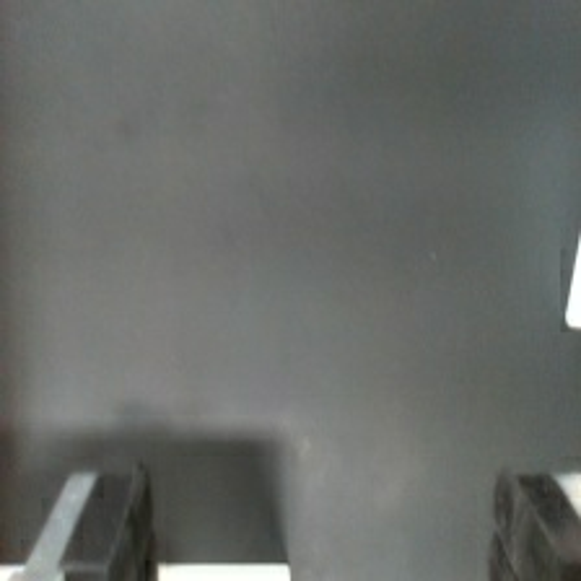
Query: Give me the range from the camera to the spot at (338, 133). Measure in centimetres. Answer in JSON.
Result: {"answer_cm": 13.2}
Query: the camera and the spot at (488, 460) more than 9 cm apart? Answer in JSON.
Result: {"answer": true}
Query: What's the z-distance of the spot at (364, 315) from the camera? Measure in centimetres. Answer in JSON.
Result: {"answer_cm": 14.3}
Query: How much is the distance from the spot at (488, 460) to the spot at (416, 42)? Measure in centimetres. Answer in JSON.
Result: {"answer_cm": 9.3}
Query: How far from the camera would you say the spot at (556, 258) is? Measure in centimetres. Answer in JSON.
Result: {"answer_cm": 14.5}
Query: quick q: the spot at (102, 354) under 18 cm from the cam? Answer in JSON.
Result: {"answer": true}
